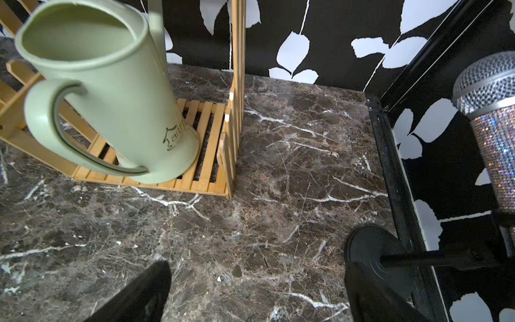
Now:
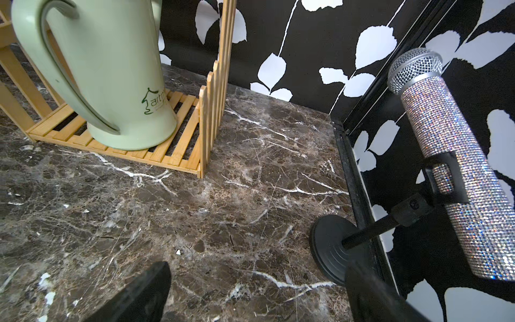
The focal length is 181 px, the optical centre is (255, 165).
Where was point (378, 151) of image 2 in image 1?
[426, 137]
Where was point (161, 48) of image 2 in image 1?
[169, 48]
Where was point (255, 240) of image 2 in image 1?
[289, 260]
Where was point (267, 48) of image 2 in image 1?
[286, 26]
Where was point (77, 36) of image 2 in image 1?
[90, 107]
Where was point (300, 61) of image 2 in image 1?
[326, 35]
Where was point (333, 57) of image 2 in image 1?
[369, 23]
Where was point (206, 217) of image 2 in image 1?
[239, 240]
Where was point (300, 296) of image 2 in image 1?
[337, 315]
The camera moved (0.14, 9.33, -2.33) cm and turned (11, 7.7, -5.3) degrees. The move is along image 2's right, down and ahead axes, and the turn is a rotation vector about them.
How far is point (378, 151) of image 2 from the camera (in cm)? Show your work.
Same point in image 1: (426, 137)
Lens distortion: small
Corrected for the turn = (426, 137) rotated by (-11, -7.7, 5.3) degrees = (385, 186)
Disparity in y = 186 - 151 = 35 px
Pixels from centre = 186 - 165 = 21 px
Depth = (focal length × move down - pixels from centre × move ahead) / disparity = (181 × 9.33 - 21 × (-2.33)) / 35 = (1688.73 - (-48.93)) / 35 = 1737.66 / 35 = 49.6 cm
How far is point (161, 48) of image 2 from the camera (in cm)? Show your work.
Same point in image 1: (169, 48)
Lens distortion: small, but non-square pixels can throw off triangulation
Depth ≈ 53.1 cm
